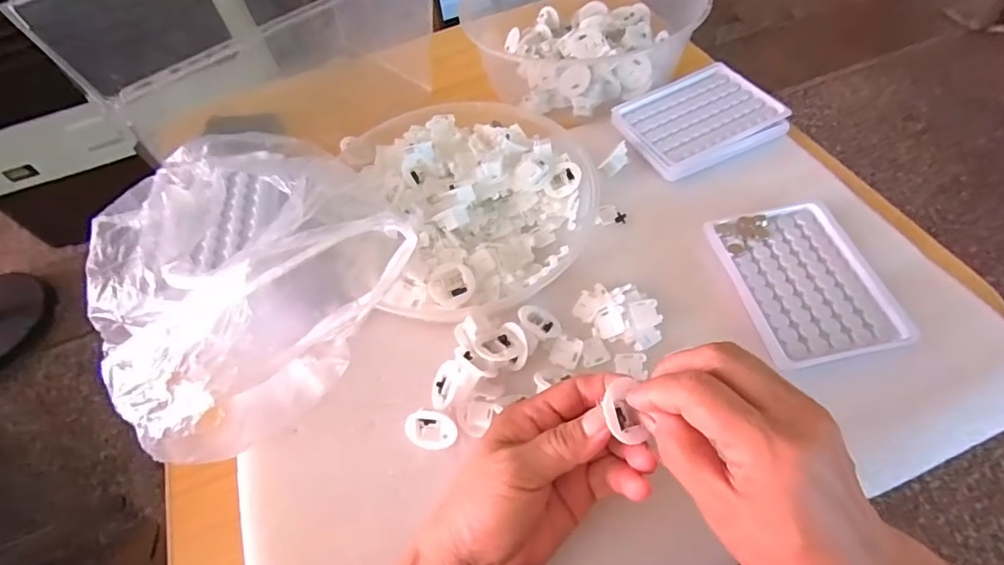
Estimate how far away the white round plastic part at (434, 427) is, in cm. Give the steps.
Edges: (404, 428), (457, 428)
True size ≈ 3.5 cm
Apparent size = 457 - 404 = 53 px
Focal length ≈ 510 px
Distance from the camera = focal length × true size / apparent size = 510 × 3.5 / 53 = 33.7 cm
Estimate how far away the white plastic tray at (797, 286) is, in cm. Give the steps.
Edges: (706, 224), (917, 336)
True size ≈ 17.6 cm
Apparent size = √((917 - 706)² + (336 - 224)²) = 239 px
Distance from the camera = focal length × true size / apparent size = 510 × 17.6 / 239 = 37.6 cm
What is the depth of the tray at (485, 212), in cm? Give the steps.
Edges: (341, 159), (591, 159)
True size ≈ 21.1 cm
Apparent size = 591 - 341 = 250 px
Distance from the camera = focal length × true size / apparent size = 510 × 21.1 / 250 = 43.0 cm
